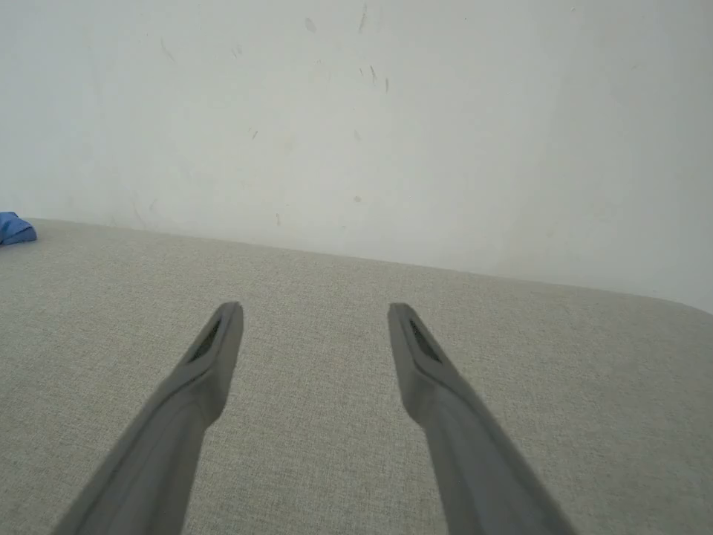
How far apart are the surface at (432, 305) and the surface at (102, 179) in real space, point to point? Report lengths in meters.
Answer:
roughly 0.604 meters
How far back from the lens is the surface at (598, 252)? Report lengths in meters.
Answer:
roughly 0.551 meters
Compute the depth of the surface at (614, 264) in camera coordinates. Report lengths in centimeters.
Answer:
roughly 55.7 centimeters
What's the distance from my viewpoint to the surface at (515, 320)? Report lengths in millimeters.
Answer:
roughly 387 millimeters
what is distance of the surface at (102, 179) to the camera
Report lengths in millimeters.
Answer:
roughly 606 millimeters
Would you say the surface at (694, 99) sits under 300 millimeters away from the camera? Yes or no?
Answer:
no
